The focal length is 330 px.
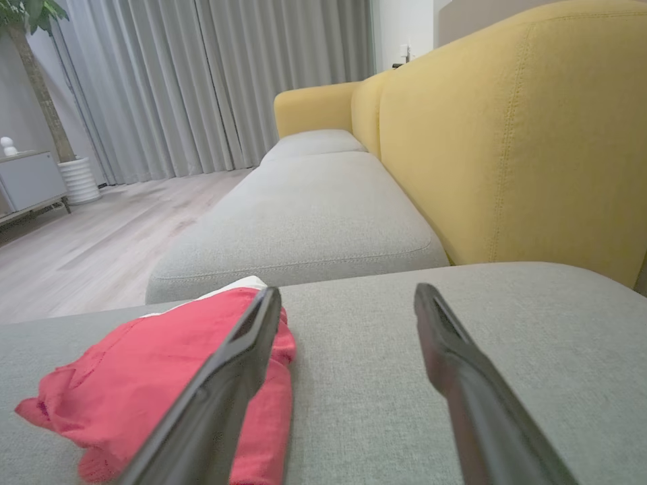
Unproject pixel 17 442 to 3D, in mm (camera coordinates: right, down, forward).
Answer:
(-222, 144, 230)

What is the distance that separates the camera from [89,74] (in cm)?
329.0

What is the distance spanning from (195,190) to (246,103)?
43.30 inches

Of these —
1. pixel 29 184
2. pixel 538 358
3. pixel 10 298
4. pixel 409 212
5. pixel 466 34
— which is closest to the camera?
pixel 538 358

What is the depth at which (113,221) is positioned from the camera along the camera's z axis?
2.30 m

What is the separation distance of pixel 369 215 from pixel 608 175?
38.9cm

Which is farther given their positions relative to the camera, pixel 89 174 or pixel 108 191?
pixel 108 191

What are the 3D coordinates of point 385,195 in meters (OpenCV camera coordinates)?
(0.150, -0.112, 0.807)

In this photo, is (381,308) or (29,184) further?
(29,184)

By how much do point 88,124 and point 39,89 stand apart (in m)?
0.76

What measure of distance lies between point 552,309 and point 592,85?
32.5 centimetres

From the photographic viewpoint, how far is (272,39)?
319.7 centimetres

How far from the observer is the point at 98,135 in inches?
136.94

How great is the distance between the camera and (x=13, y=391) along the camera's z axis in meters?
0.28

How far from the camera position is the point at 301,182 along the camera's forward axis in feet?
3.17

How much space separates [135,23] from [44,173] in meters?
1.65

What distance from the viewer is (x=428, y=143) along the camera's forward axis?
76.3 centimetres

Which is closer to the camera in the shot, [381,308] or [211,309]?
[211,309]

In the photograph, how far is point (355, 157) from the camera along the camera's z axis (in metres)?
1.34

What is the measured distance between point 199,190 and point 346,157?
1.83m

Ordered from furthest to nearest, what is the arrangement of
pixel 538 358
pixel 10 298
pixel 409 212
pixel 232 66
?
pixel 232 66
pixel 10 298
pixel 409 212
pixel 538 358

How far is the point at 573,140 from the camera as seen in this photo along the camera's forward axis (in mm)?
446

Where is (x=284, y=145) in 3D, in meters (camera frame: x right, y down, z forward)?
(-0.235, -0.595, 2.110)
